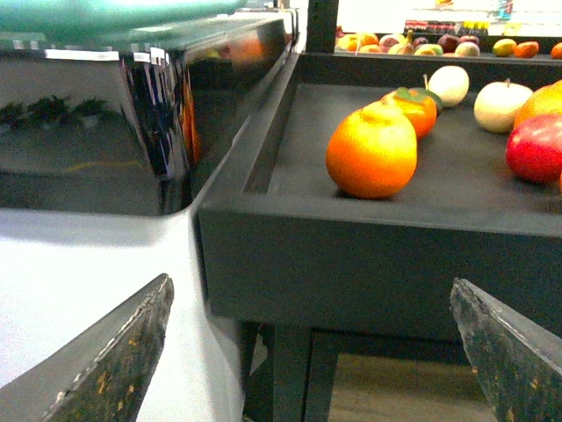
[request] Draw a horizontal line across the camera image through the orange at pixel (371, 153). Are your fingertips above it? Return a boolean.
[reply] False
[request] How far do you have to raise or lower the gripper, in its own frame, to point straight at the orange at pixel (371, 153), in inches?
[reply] Down by 1.4 inches
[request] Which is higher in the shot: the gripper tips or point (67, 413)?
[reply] The gripper tips
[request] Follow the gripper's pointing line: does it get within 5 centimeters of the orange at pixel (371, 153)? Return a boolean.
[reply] False
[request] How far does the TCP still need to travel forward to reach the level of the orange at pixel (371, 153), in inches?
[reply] 8.3 inches
